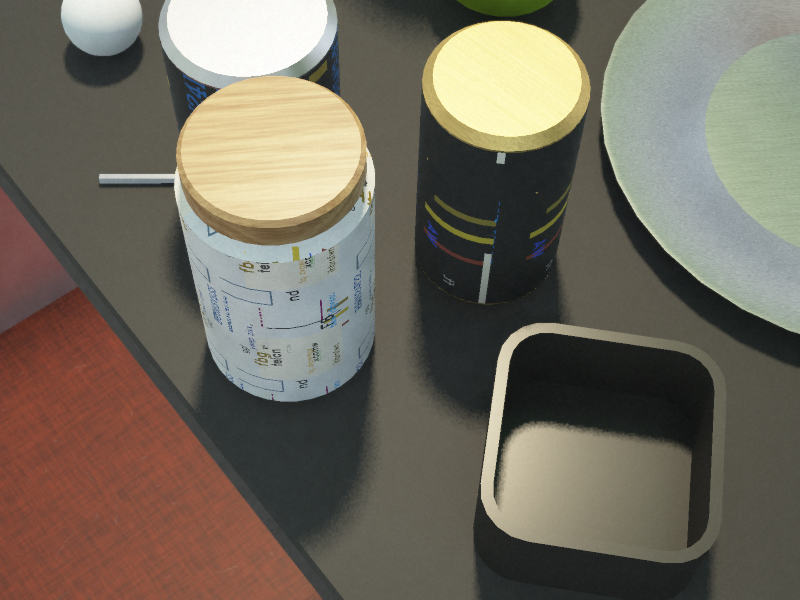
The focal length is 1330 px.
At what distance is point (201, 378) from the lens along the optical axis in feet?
1.921

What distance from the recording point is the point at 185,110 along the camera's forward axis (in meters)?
0.562

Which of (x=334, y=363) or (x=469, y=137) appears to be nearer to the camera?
(x=469, y=137)

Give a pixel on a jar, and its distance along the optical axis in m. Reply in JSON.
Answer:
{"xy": [280, 234], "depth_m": 0.468}

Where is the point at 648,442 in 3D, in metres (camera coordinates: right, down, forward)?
(0.106, 0.061, 0.570)

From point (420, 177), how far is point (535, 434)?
0.120 metres

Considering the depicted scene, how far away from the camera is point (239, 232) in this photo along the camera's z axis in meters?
0.469

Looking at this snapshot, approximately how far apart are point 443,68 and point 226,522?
98.5 centimetres

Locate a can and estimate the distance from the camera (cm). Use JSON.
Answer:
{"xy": [496, 158], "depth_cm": 50.9}

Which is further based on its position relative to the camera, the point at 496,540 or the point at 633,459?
the point at 633,459

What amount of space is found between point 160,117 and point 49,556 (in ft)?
2.834

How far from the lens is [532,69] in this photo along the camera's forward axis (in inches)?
20.48

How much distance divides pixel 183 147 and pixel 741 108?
31.1cm

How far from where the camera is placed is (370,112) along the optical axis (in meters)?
0.663

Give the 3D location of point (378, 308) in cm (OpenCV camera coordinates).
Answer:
(-1.0, 0.4, 60.5)

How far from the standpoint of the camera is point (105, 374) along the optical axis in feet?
4.968

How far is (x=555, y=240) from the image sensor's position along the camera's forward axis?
585 mm

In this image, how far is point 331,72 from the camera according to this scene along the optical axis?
55.9 centimetres

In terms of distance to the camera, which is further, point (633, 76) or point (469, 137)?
point (633, 76)
